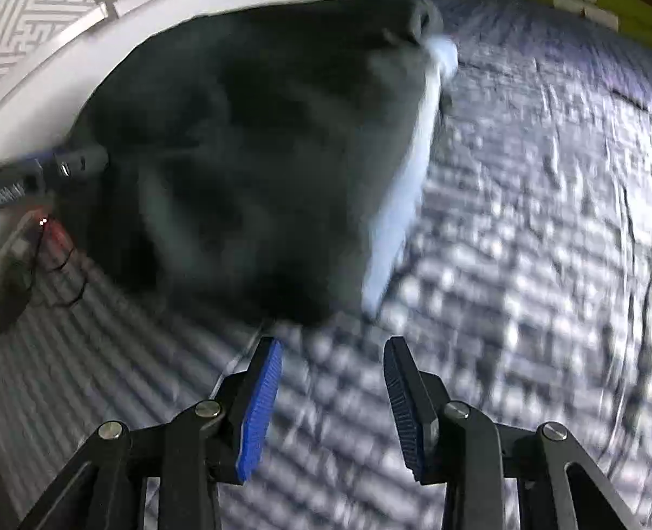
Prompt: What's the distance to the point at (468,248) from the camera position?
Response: 239 mm

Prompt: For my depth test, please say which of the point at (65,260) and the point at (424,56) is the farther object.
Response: the point at (65,260)

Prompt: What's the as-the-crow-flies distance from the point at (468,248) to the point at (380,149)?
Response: 122 mm

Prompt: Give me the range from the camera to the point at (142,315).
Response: 269 mm

